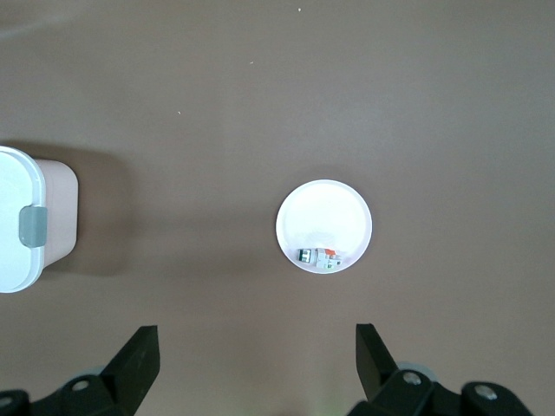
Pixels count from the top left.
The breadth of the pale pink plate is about 187 millimeters.
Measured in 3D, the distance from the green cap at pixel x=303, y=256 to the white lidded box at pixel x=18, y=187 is 487 millimeters.
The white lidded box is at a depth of 519 millimeters.
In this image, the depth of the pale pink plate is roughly 662 millimeters.
